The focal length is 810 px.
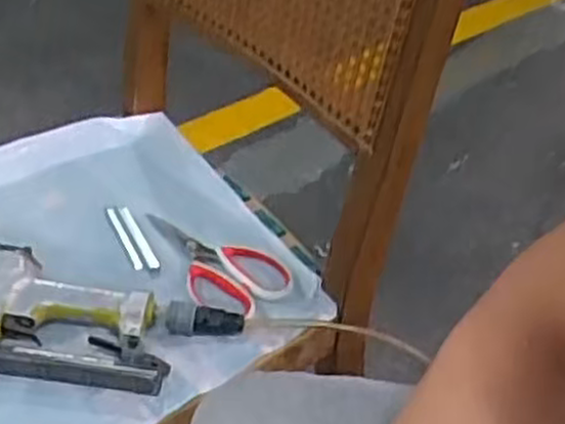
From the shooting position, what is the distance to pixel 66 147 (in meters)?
0.95

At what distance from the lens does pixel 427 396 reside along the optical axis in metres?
0.46

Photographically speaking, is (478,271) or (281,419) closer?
(281,419)

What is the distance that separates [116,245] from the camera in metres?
0.84

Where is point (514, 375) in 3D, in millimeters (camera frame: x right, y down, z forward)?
(124, 87, 433)

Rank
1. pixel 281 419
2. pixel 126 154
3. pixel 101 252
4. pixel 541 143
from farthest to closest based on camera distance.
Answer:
pixel 541 143
pixel 126 154
pixel 101 252
pixel 281 419

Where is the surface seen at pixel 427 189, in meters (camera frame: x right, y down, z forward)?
(0.290, -0.044, 1.614)

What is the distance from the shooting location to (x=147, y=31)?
37.15 inches

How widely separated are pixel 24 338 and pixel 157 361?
13.0 centimetres

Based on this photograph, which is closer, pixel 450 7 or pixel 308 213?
pixel 450 7

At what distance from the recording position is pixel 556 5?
2.08 m

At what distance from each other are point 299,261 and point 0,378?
31.0cm

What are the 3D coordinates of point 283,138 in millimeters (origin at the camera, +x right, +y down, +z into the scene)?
(1, -155, 1704)

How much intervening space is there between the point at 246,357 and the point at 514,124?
44.65 inches

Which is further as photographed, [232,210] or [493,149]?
[493,149]

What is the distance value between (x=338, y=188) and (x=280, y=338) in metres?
0.71

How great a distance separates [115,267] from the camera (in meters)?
0.81

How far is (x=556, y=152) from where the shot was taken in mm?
1655

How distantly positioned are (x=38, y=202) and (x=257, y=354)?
311 mm

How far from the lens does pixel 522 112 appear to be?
5.667ft

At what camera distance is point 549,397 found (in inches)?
17.17

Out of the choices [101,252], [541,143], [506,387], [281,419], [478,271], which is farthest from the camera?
[541,143]

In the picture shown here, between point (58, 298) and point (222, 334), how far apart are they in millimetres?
157
